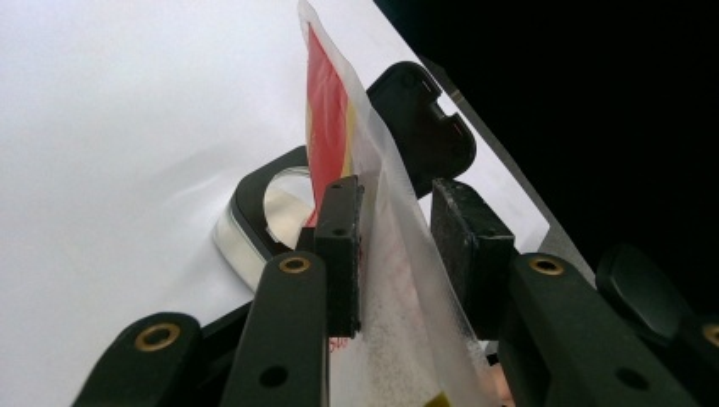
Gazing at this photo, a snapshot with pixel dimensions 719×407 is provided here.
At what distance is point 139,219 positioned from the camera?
0.251 m

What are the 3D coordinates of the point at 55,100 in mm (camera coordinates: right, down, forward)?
(-208, -70, 250)

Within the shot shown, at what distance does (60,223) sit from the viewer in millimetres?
229

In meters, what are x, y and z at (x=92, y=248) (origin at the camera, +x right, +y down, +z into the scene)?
(-0.170, 0.028, 0.233)

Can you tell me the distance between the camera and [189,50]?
312 millimetres

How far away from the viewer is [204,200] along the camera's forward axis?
0.910 ft

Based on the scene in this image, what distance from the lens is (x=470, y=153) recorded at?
0.657ft

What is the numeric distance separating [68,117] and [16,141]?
0.107 feet

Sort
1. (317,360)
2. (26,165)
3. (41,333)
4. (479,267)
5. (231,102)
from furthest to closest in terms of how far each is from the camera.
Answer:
(231,102) > (26,165) > (41,333) > (479,267) > (317,360)

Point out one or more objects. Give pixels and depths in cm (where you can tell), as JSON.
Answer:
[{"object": "white sheet", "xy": [128, 128], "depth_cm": 26.8}, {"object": "container", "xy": [256, 223], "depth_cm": 20.7}, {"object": "packet", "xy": [399, 229]}, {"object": "lid", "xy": [424, 128], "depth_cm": 20.9}]

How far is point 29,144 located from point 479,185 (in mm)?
404

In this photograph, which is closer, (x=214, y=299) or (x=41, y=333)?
(x=41, y=333)

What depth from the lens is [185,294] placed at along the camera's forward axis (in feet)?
0.821

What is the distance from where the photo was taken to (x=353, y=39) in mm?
415

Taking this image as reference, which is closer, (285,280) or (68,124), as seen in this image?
(285,280)

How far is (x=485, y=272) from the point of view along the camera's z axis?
0.262 ft

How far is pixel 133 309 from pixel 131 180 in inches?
3.48

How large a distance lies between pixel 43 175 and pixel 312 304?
25.9cm
